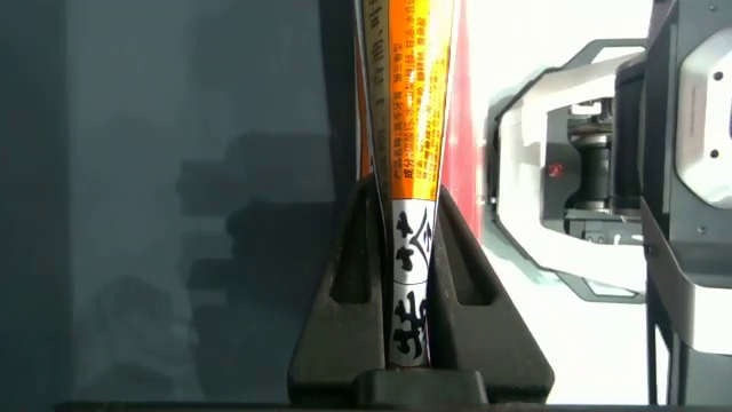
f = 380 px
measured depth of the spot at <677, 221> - 30.1 centimetres
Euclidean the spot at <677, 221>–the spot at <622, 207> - 10.6 centimetres
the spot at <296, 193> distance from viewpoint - 16.3 centimetres
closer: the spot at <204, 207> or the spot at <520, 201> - the spot at <204, 207>
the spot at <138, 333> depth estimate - 16.0 centimetres
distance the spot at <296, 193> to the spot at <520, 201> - 79.5 centimetres
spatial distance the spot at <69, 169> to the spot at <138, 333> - 7.8 centimetres
